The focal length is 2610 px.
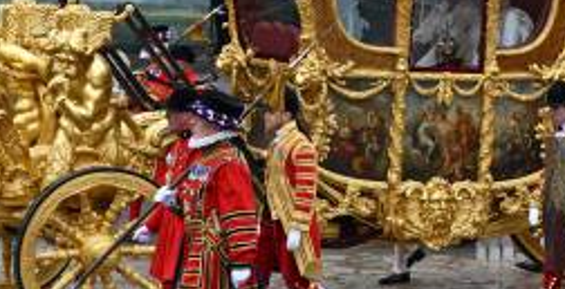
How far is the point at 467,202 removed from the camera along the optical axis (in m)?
13.9

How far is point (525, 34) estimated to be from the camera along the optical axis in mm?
14182

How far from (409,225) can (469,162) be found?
506mm

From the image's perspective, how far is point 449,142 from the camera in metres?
14.0

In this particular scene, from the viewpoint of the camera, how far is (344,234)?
45.9 feet

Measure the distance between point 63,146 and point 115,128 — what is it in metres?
0.30

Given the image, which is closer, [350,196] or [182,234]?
[182,234]

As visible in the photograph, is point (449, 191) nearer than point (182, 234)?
No

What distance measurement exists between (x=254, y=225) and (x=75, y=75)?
220 centimetres

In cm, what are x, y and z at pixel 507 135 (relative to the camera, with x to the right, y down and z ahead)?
(122, -5, 1409)

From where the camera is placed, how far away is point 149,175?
13.6m

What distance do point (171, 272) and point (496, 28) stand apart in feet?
10.2

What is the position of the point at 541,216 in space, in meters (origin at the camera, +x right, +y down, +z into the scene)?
(1.38, 0.38, 13.87)

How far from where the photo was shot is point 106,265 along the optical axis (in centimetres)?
1304

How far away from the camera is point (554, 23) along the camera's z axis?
557 inches

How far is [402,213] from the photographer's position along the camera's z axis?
1383 centimetres

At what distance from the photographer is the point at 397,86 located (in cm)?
1391

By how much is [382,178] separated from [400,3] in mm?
935

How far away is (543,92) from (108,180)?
2.58 meters

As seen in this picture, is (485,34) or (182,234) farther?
(485,34)

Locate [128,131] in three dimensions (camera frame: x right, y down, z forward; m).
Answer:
(-0.80, -0.07, 13.69)
